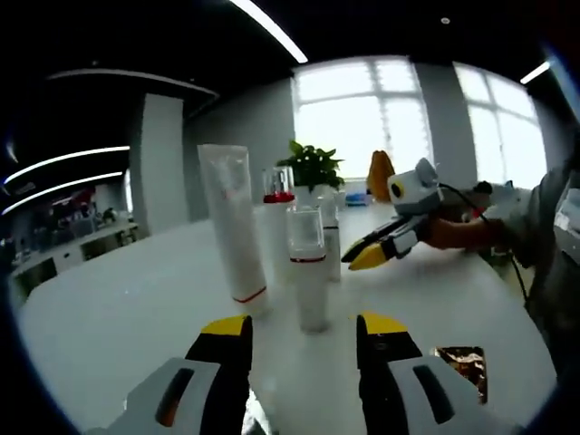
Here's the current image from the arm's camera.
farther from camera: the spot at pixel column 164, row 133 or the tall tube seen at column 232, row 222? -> The spot at pixel column 164, row 133
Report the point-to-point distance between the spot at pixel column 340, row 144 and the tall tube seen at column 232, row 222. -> 240 centimeters
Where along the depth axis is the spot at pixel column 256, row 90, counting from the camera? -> 235 centimeters
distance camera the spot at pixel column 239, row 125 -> 258 centimeters
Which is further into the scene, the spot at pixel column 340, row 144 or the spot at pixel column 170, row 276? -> The spot at pixel column 340, row 144
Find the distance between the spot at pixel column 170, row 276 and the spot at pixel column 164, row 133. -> 283 centimeters
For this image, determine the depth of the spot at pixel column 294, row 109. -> 227 centimeters
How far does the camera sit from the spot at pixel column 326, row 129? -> 225 centimeters
